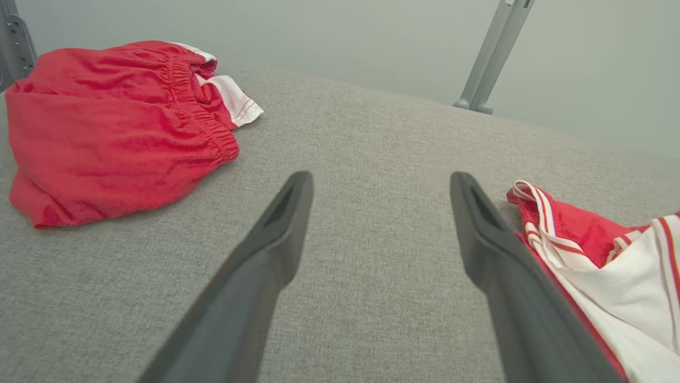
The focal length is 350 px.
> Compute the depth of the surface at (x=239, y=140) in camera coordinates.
about 11.8 inches
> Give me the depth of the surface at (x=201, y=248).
about 8.8 inches
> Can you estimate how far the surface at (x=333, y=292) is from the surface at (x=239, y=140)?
about 6.2 inches
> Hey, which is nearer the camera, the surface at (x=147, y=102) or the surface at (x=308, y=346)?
the surface at (x=308, y=346)
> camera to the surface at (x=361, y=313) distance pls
about 8.2 inches
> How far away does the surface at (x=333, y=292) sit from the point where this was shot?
about 8.5 inches
